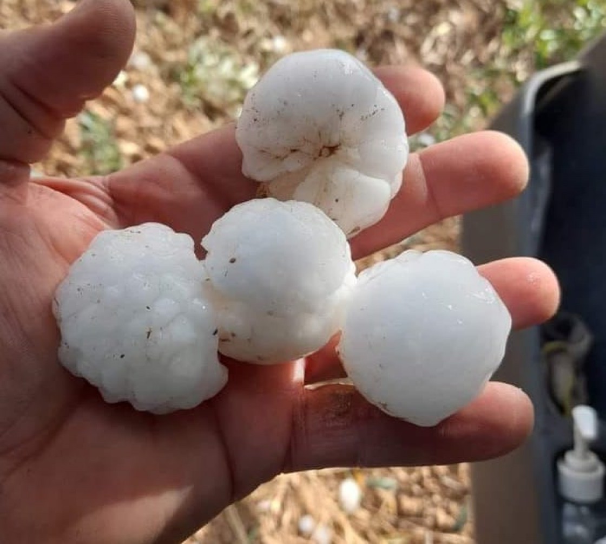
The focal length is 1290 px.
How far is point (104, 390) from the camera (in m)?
0.312
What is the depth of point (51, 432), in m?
0.314
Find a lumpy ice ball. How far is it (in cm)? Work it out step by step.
Location: (140, 320)
Endpoints: (106, 230), (175, 408)
Span in pixels = √((175 − 106)² + (408 − 230)²) = 191 px
Real span ≈ 4.6 cm
Distance from the camera = focal length × real span / span in pixels = 1290 × 4.6 / 191 = 31.1 cm
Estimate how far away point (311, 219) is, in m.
0.318
